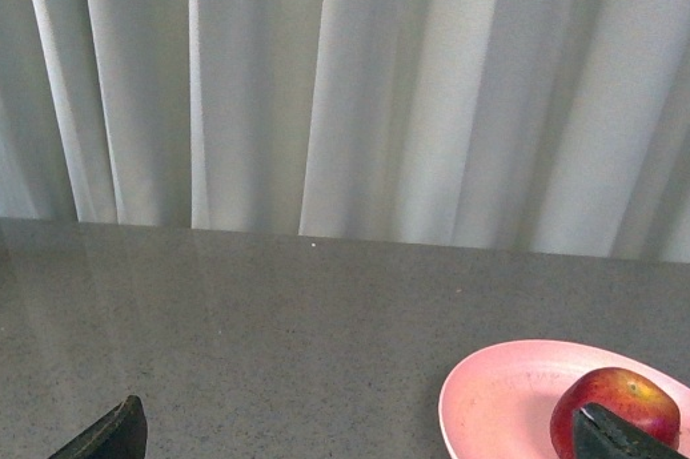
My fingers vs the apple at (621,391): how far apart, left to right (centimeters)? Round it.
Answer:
Around 21 cm right.
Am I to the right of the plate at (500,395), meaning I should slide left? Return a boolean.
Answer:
False
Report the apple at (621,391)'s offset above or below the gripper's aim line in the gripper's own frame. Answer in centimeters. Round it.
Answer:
You'd move 16 cm down.
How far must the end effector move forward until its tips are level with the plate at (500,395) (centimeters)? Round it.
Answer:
Approx. 28 cm.
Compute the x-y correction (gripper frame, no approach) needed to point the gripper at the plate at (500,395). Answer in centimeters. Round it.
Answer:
Shift 16 cm right and 23 cm down.
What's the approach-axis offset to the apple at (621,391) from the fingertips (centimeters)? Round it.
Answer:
Around 21 cm to go.
